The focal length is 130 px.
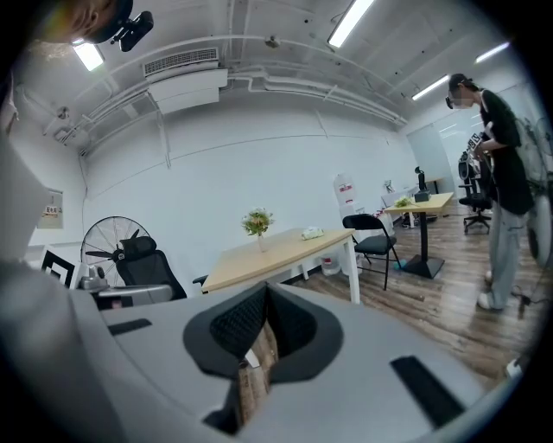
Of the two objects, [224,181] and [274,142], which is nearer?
[224,181]

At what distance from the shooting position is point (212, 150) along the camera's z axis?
1.542 meters

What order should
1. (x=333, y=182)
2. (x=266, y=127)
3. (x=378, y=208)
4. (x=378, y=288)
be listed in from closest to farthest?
(x=378, y=288) → (x=266, y=127) → (x=333, y=182) → (x=378, y=208)

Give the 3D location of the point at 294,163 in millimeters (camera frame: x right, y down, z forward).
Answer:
(339, -847, 1810)

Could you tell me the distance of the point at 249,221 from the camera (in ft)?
3.003

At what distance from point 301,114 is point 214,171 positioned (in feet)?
5.951

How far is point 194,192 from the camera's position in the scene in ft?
4.842

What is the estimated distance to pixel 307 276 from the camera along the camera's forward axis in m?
1.679

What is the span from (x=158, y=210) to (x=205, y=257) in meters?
0.856

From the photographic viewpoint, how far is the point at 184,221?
56.44 inches

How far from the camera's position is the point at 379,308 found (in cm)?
77.8

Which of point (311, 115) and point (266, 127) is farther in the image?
point (311, 115)

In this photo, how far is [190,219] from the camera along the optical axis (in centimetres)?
145.3

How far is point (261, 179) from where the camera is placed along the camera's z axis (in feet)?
5.518

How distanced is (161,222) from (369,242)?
2.487 meters

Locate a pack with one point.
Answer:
[313, 233]

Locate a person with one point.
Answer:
[505,172]

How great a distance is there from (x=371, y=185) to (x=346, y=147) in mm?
895

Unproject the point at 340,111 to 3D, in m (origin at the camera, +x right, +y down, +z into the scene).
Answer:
(1.515, -2.408, 2.172)
